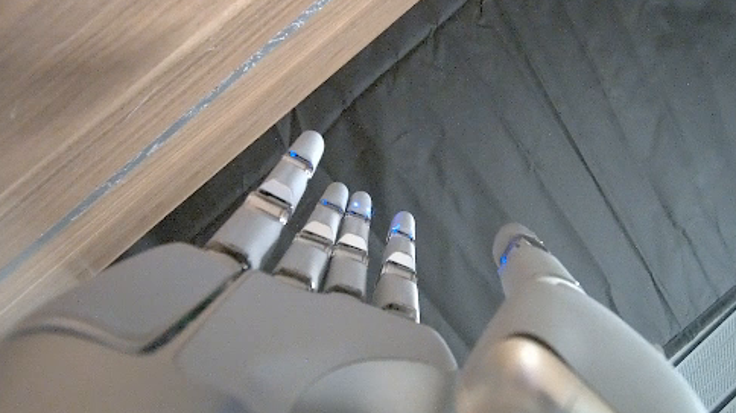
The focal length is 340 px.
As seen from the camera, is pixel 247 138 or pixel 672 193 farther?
pixel 672 193

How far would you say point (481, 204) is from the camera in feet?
1.914

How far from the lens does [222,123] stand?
0.369 meters

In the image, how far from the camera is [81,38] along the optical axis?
0.144m

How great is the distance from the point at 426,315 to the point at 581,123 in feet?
1.370

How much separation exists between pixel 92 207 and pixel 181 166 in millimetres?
99

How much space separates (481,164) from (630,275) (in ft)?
1.185

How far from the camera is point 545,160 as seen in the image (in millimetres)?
589

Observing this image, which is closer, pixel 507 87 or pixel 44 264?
pixel 44 264

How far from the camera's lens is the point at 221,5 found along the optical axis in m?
0.193

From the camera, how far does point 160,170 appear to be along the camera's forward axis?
353 millimetres

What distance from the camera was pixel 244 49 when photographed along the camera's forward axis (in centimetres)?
25.9

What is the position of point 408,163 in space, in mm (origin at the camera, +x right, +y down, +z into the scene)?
(68, -67, 563)

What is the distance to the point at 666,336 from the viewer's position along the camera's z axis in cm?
65.0

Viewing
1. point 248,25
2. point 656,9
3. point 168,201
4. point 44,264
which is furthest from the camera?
point 656,9

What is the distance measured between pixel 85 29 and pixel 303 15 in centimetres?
17.3

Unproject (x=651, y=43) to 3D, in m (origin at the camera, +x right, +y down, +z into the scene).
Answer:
(0.508, -0.270, 0.594)

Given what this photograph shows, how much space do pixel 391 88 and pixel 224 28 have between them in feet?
1.204

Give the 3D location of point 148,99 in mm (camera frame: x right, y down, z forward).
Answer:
(-141, -64, 221)

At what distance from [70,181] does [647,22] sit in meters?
0.836

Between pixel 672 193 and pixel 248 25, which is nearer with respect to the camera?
pixel 248 25

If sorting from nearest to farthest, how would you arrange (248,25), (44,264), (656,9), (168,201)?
(248,25) < (44,264) < (168,201) < (656,9)

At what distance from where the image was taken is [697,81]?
609 mm
